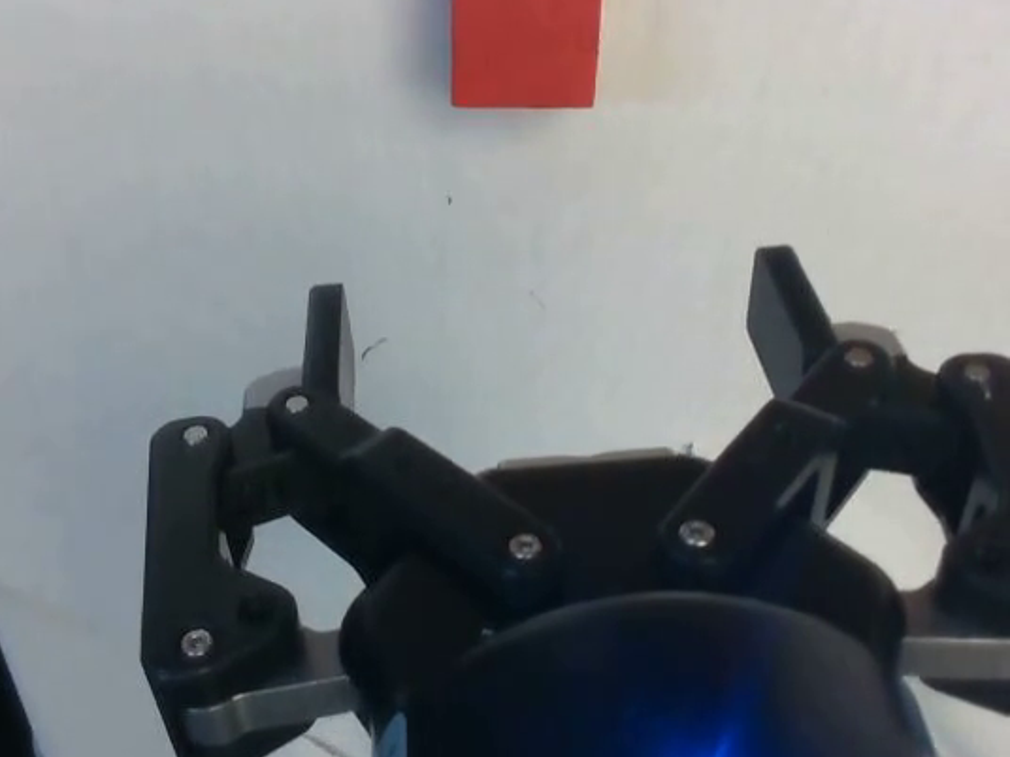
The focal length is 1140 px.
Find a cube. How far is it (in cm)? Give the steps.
Pixel: (524, 42)
Edge pixels: (451, 44), (600, 44)
Apparent size = 600 - 451 = 149 px
Real size ≈ 4.8 cm
Distance from the camera = focal length · real size / apparent size = 1140 · 4.8 / 149 = 36.7 cm
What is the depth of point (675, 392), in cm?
51.7
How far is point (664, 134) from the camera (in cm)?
44.5
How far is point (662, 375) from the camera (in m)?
0.512
